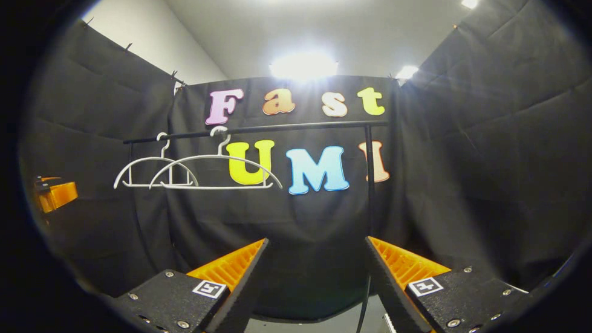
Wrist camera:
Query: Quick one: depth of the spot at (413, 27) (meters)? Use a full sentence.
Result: The z-distance from the camera to the spot at (413, 27) is 1.64 meters.
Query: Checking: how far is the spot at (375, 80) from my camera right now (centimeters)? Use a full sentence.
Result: The spot at (375, 80) has a depth from the camera of 135 centimeters.
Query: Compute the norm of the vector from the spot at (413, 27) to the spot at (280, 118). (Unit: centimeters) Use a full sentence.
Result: In the real scene, the spot at (413, 27) and the spot at (280, 118) are separated by 251 centimeters, point to point.
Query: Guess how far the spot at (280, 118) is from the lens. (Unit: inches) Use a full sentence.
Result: The distance from the camera to the spot at (280, 118) is 50 inches.
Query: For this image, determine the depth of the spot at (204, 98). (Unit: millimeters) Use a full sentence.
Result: Looking through the camera, the spot at (204, 98) is about 1303 millimeters away.
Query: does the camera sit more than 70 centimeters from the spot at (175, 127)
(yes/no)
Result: Yes
